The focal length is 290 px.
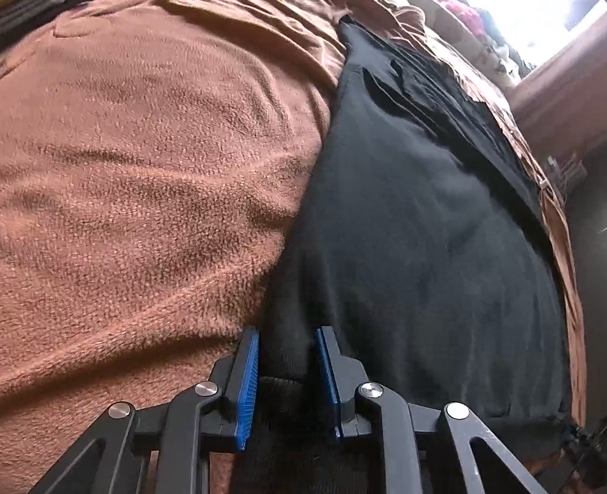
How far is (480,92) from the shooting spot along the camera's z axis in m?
0.719

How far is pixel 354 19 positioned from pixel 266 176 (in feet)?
1.611

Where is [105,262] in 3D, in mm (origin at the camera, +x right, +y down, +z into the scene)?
(-72, 5, 87)

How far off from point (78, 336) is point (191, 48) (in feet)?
0.676

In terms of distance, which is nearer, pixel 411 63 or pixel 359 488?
pixel 359 488

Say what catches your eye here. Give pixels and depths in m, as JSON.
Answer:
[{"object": "brown fleece blanket", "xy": [119, 168], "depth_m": 0.106}, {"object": "black garment", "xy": [424, 239], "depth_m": 0.181}]

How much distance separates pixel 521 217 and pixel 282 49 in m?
0.412

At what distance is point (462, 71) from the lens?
79.3 centimetres

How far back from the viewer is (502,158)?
482 mm

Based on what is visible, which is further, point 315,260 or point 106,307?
point 315,260

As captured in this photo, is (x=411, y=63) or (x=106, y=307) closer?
(x=106, y=307)

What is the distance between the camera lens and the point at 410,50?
455 millimetres

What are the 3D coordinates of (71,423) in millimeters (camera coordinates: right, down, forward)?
(-74, 56, 56)

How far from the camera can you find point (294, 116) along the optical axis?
0.182 meters

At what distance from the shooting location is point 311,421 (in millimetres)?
92

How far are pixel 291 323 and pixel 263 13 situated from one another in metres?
0.347

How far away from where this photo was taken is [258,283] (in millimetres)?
115

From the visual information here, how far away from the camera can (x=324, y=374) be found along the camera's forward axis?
86 mm
